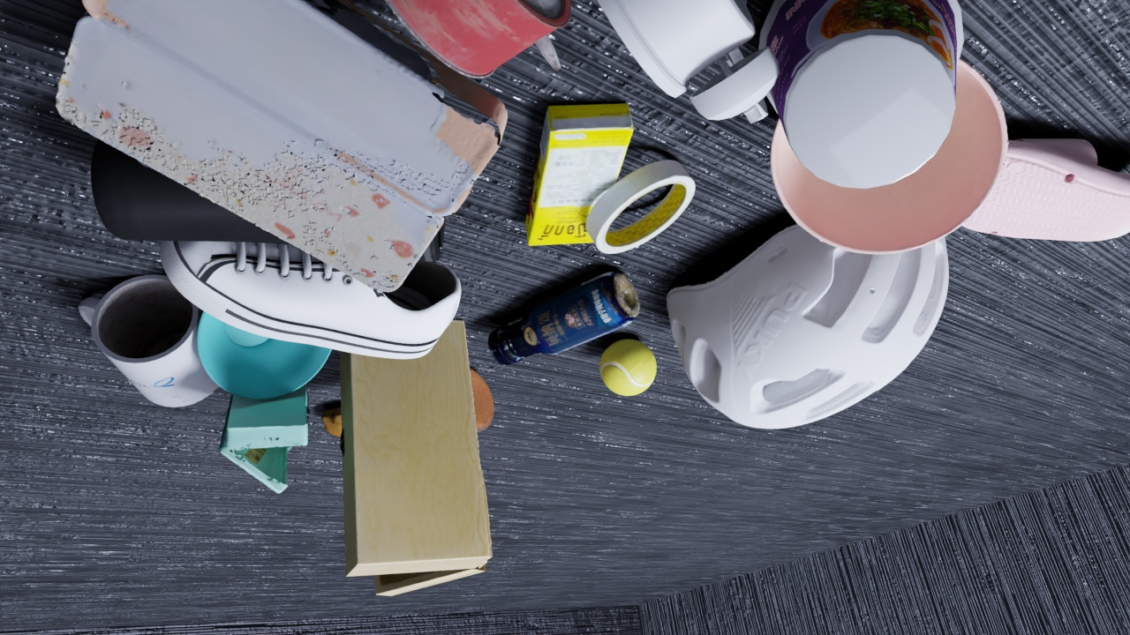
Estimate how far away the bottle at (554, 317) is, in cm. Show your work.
Edges: (493, 357), (635, 290)
Real size across the line of sight ≈ 15.8 cm
Apparent size = √((635 − 493)² + (357 − 290)²) = 157 px
Focal length ≈ 810 px
Depth = focal length × real size ÷ apparent size = 810 × 15.8 ÷ 157 = 81.5 cm
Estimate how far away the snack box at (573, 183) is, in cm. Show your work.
Edges: (593, 103), (568, 244)
Real size across the line of sight ≈ 11.1 cm
Apparent size = √((593 − 568)² + (244 − 103)²) = 143 px
Depth = focal length × real size ÷ apparent size = 810 × 11.1 ÷ 143 = 62.9 cm
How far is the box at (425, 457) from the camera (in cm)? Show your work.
Edges: (396, 360), (419, 589)
Real size across the line of sight ≈ 23.1 cm
Apparent size = √((419 − 396)² + (589 − 360)²) = 230 px
Depth = focal length × real size ÷ apparent size = 810 × 23.1 ÷ 230 = 81.4 cm
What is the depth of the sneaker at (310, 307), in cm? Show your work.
Edges: (164, 271), (458, 307)
Real size across the line of sight ≈ 23.9 cm
Apparent size = √((458 − 164)² + (307 − 271)²) = 296 px
Depth = focal length × real size ÷ apparent size = 810 × 23.9 ÷ 296 = 65.4 cm
